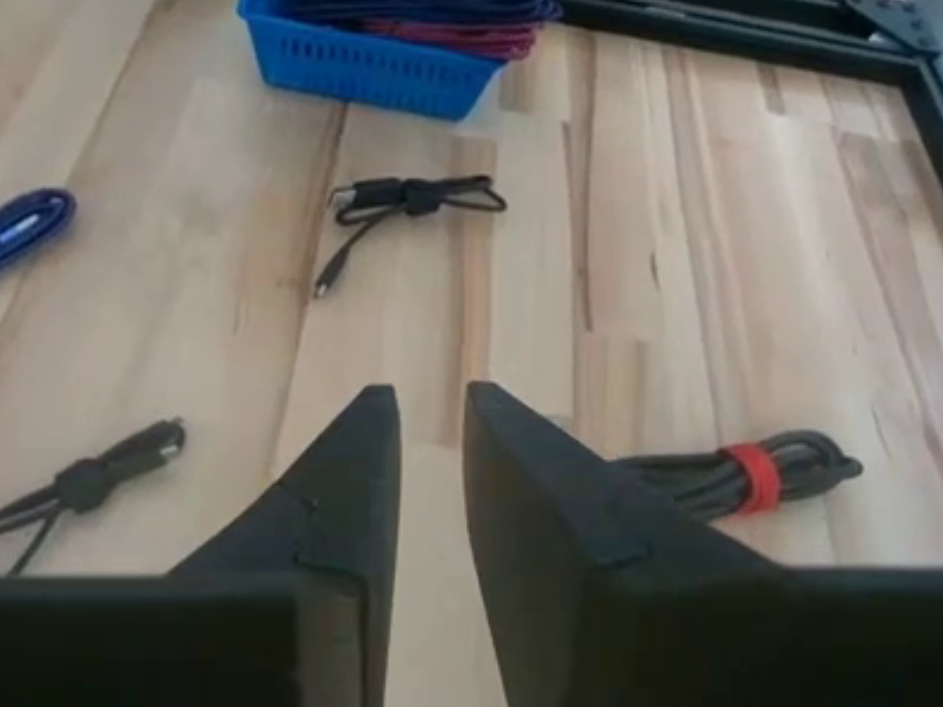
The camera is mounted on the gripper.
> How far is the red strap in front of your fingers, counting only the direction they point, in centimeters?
19.7 centimeters.
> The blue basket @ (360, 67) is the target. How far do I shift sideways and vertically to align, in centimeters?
Left 1.3 centimeters and up 1.7 centimeters.
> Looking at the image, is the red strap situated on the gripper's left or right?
Right.
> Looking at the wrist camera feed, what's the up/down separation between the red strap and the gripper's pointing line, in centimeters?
Down 13.4 centimeters.
